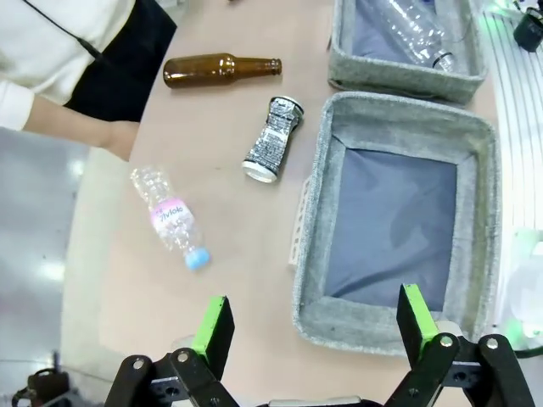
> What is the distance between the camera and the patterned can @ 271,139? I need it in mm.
It's roughly 389 mm from the lens.
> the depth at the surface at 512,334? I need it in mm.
It's 425 mm away.
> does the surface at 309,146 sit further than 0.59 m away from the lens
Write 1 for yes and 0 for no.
0
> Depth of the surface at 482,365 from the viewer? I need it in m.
Looks like 0.081 m.
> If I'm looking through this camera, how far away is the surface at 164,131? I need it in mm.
Around 474 mm.
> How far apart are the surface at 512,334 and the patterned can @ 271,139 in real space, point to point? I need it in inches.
My estimate is 21.6 in.
